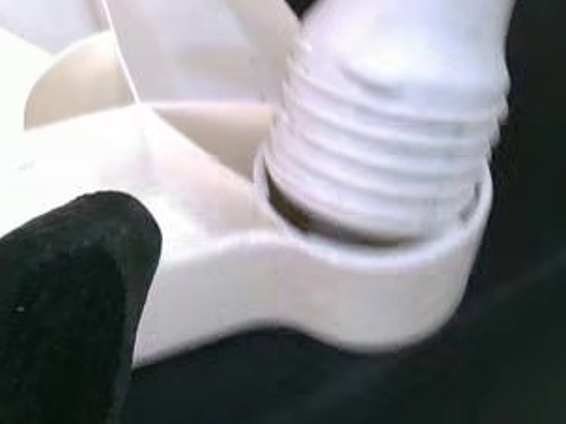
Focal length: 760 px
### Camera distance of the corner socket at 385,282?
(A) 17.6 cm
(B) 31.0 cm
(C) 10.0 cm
(A)

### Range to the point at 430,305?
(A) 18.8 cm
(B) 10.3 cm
(A)

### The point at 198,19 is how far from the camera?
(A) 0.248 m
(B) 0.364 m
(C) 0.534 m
(A)

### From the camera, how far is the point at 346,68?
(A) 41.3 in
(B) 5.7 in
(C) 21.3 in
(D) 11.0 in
(B)

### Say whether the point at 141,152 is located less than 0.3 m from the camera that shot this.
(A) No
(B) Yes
(B)

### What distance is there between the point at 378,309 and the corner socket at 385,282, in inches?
0.4 in.

